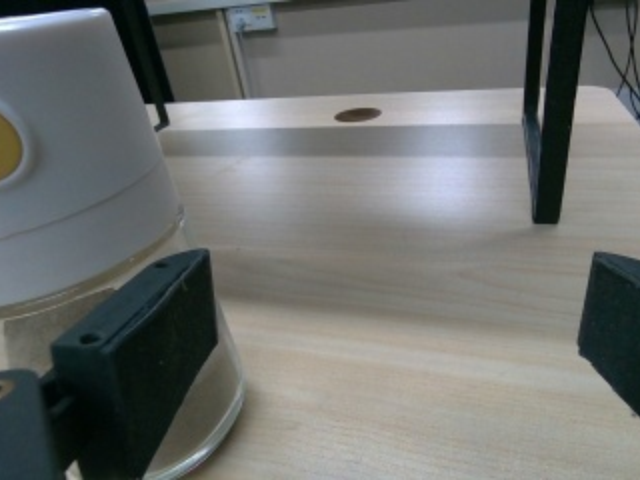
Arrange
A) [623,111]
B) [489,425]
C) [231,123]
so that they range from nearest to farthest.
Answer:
[489,425]
[623,111]
[231,123]

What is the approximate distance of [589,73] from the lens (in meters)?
1.238

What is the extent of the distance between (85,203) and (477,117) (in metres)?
0.479

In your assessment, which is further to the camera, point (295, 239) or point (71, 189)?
point (295, 239)

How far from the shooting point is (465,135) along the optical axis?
0.470 m

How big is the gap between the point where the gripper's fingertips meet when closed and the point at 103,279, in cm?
9.4

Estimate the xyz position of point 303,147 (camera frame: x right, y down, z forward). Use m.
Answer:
(-0.018, -0.106, 0.501)

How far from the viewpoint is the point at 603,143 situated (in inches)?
15.94

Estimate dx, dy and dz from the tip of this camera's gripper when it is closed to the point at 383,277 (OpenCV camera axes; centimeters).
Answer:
(2.3, 1.8, 17.0)

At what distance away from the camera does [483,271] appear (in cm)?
27.1

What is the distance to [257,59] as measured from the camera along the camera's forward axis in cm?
157.6

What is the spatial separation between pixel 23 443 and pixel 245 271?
0.847 ft

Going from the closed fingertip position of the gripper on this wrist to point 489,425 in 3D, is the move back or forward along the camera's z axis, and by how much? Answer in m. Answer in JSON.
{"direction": "forward", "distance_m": 0.072}

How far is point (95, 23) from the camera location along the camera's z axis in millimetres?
132

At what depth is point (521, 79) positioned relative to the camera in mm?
1305

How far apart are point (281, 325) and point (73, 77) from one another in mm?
167

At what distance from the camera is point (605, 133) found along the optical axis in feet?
1.395

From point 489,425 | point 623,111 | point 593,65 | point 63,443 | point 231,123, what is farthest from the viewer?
point 593,65

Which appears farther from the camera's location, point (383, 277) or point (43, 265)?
point (383, 277)

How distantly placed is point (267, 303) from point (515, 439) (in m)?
0.158

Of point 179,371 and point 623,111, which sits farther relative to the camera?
point 623,111

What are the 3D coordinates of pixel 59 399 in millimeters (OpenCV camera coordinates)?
(-37, 23, 65)

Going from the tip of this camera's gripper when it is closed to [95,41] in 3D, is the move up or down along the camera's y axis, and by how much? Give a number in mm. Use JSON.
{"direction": "up", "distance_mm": 65}

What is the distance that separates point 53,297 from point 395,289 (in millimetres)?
183

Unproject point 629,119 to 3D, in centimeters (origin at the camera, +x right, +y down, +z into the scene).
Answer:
(33.8, -13.3, 44.6)

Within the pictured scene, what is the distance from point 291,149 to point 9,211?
389mm

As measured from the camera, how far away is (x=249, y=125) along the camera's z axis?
1.971 ft
